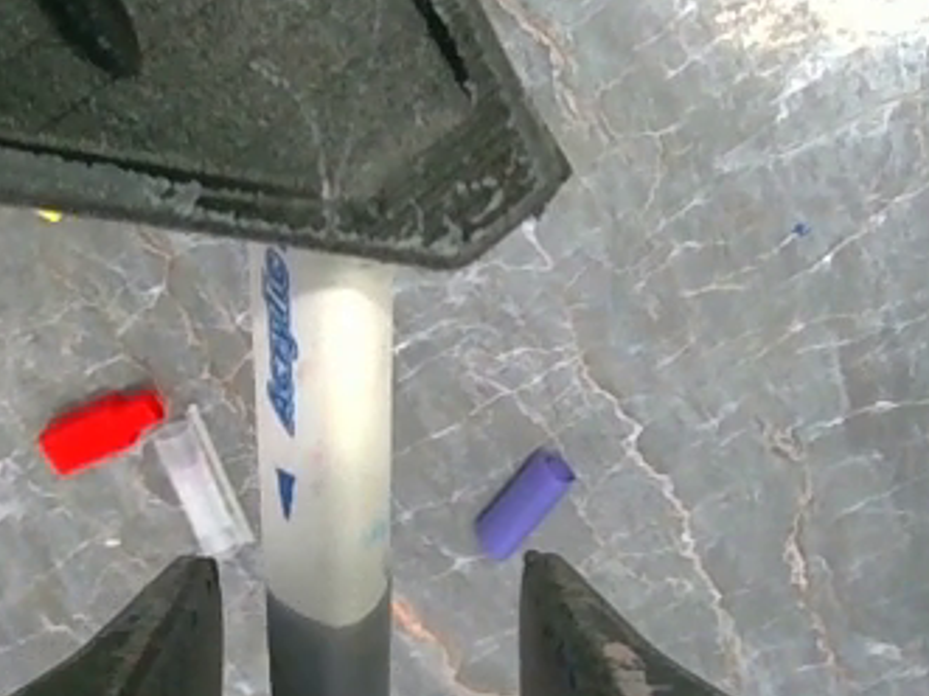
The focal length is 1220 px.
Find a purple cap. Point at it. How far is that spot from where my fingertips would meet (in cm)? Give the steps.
Where the fingertips would meet: pixel (367, 579), depth ≈ 14.9 cm
Purple cap: pixel (534, 492), depth ≈ 31.9 cm
Forward = object depth - fingertip depth = 31.9 - 14.9 = 17.0 cm
Right of the fingertips ≈ 4.2 cm
Down from the fingertips ≈ -0.2 cm
Distance = √(forward² + right² + down²) = √(17.0² + 4.2² + (-0.2)²) = 17.5 cm
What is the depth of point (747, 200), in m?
0.283
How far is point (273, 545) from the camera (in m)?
0.117
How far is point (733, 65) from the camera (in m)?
0.269
